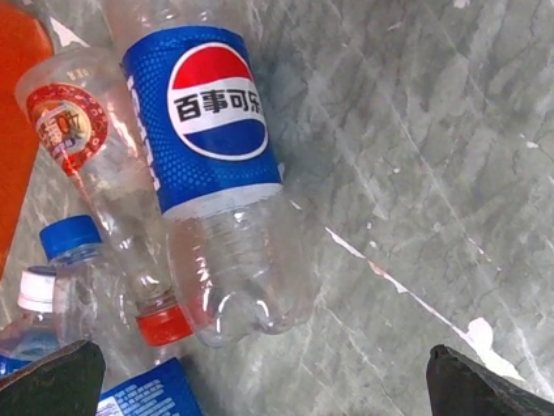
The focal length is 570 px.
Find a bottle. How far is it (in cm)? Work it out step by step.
Position in the image: (243, 274)
Opposite edges: (149, 162), (267, 132)
Apparent size = sqrt((267 - 149)**2 + (162 - 132)**2) = 122 px
Actual size ~ 5.5 cm
Distance from the camera = focal length * actual size / apparent size = 570 * 5.5 / 122 = 25.7 cm
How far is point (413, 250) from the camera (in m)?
0.266
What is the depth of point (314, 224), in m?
0.285
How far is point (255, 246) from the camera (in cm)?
25.4
